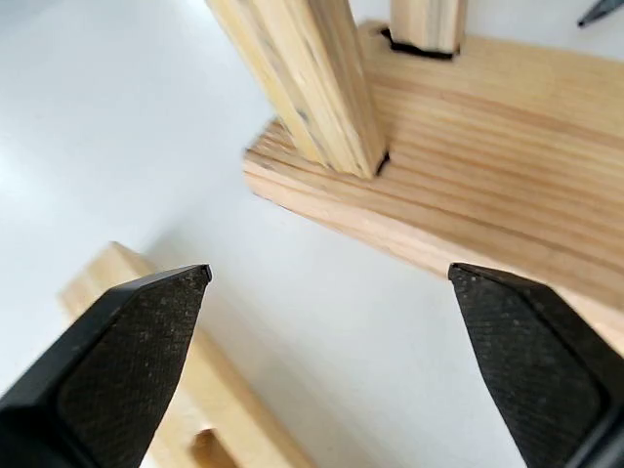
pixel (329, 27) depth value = 83 millimetres
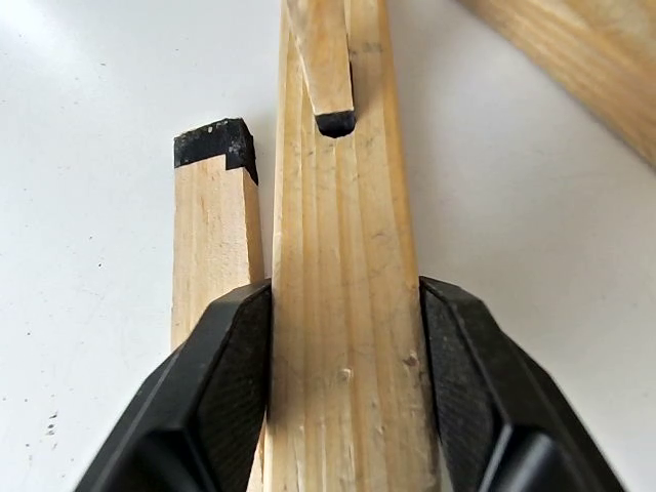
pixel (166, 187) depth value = 123 millimetres
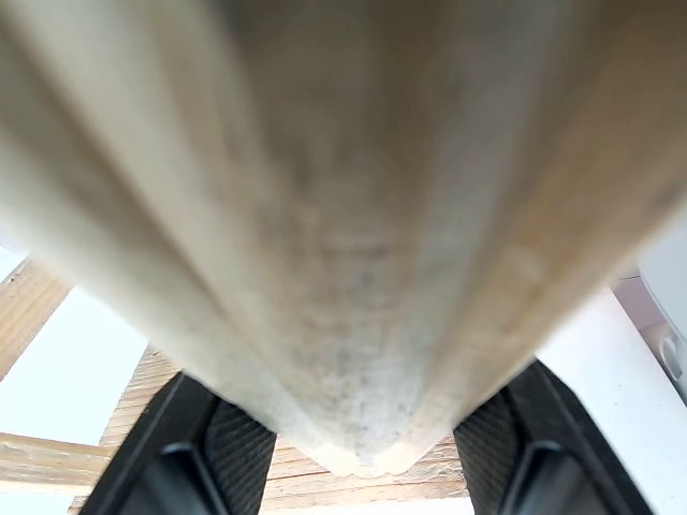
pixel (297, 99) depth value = 30 millimetres
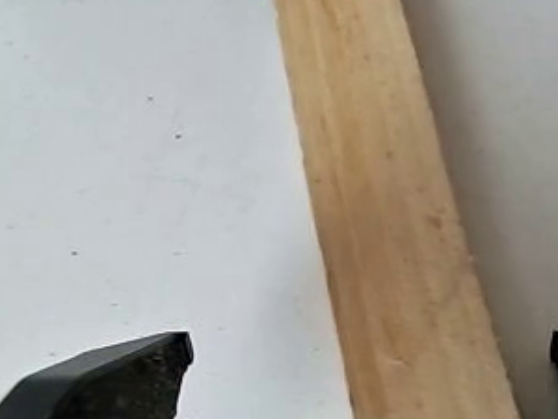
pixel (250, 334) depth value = 109 millimetres
